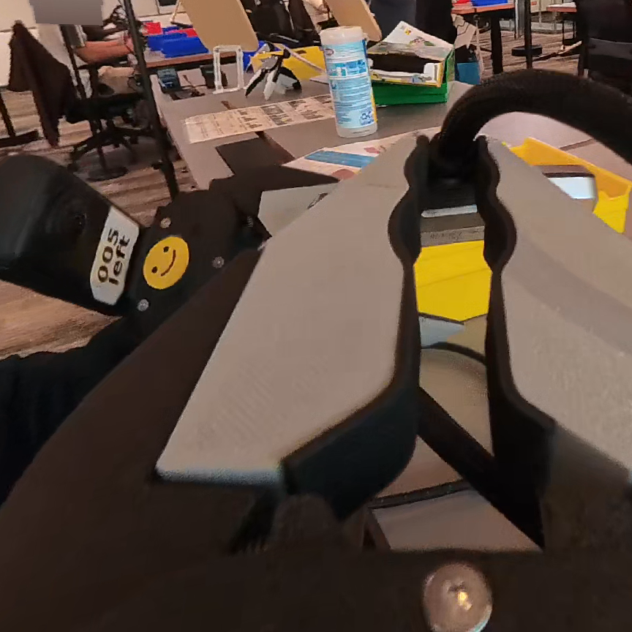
Judging by depth only, is pixel (562, 360) nearer to the viewer than pixel (122, 109)? -> Yes
How much farther than pixel (168, 259) is pixel (322, 102) from the camera? -> 1.21m
How far off is pixel (394, 504) from pixel (22, 334)? -> 2.26m
What's the straight distance from pixel (562, 360) over to pixel (168, 259)? -> 0.25m
Which would the camera see as farther away: pixel (394, 504) or pixel (622, 374)? -> Pixel (394, 504)
Judge whether pixel (22, 334) lies more than 5m away from the camera. -> No
